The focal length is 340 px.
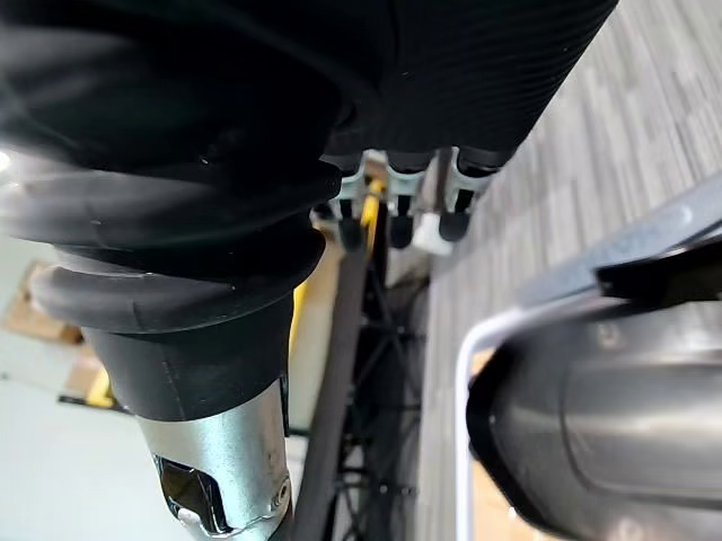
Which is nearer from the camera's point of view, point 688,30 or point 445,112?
point 445,112

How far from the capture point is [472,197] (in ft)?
0.568

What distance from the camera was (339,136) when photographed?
0.093 m

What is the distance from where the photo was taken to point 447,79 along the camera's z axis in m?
0.091

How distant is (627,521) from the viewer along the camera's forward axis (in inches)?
9.02

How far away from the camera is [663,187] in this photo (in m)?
0.670

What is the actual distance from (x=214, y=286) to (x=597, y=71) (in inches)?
46.74

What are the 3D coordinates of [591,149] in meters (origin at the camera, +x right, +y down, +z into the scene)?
(0.593, -0.338, 0.848)

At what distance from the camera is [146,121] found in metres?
0.049

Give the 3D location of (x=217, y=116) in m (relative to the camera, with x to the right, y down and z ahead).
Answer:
(-0.021, -0.026, 0.053)

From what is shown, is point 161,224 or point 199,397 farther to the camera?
point 199,397

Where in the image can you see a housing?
(609, 418)

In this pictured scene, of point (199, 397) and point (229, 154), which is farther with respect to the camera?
point (199, 397)

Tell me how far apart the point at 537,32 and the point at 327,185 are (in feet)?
0.202

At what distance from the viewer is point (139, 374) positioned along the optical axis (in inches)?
2.95

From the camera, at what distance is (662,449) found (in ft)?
0.714

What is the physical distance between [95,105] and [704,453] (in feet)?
1.016

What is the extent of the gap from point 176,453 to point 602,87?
1.154 meters
